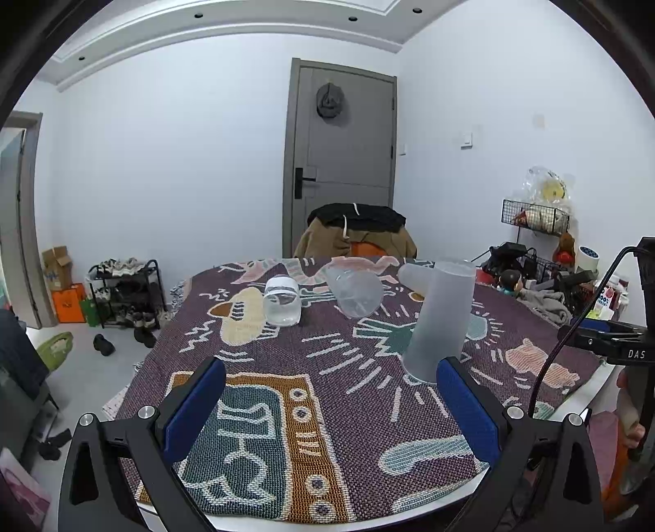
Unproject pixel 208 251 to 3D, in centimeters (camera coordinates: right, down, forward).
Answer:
(-91.7, -25.4, 174.5)

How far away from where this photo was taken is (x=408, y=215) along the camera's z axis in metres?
1.77

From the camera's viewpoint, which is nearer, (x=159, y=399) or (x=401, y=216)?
(x=159, y=399)

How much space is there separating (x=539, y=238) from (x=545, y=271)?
212 mm

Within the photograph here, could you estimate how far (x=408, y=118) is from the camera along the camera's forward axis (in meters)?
1.56

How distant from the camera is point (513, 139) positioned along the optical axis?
2.535ft

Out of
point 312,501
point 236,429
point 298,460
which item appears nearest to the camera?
point 312,501

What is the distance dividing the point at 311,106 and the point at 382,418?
6.455ft

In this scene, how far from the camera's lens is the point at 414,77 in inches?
52.96

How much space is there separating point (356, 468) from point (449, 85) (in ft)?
5.83

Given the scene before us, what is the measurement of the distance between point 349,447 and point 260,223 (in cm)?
177.8

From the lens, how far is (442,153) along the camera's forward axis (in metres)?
1.29

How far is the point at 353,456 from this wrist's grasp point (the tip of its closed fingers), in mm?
141

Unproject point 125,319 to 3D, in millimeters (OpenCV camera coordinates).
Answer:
(-1613, 278, 1495)

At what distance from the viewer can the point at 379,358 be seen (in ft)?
1.13

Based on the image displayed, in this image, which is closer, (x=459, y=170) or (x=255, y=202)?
(x=459, y=170)

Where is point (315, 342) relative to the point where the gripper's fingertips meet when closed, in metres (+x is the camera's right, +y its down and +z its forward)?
(-0.022, 0.053, 0.245)

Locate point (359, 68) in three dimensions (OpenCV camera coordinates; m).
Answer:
(0.237, -1.744, 1.467)

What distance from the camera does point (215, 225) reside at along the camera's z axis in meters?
1.70

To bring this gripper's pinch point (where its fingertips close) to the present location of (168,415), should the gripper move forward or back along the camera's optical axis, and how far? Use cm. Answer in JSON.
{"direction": "back", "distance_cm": 6.8}

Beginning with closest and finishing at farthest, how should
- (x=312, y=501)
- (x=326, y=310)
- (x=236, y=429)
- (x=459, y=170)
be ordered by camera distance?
(x=312, y=501)
(x=236, y=429)
(x=326, y=310)
(x=459, y=170)

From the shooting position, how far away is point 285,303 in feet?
1.31

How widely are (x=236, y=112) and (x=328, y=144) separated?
0.74 m

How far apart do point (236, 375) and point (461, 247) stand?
132.4 centimetres

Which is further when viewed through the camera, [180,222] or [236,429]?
[180,222]

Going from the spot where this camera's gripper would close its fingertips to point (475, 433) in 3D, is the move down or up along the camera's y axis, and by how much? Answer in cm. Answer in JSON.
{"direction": "down", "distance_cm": 1.8}

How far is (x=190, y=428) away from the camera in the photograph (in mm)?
69
